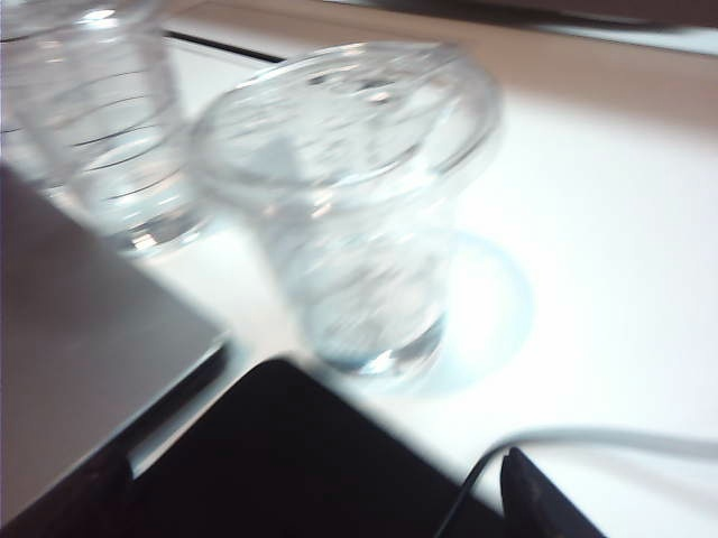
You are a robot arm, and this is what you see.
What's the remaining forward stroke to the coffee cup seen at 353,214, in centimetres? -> 7.1
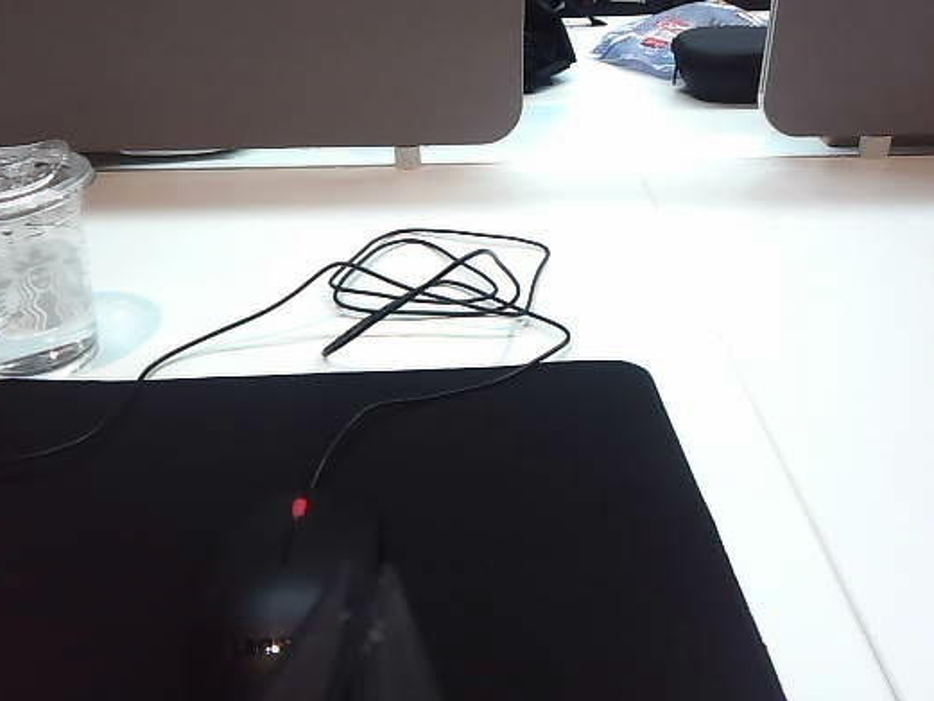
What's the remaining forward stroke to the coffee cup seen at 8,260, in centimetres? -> 28.6
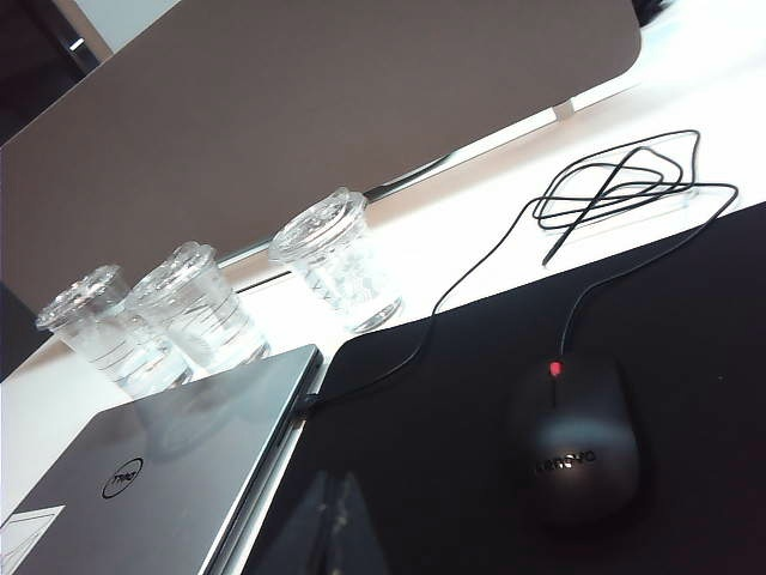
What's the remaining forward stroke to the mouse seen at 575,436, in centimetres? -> 11.1
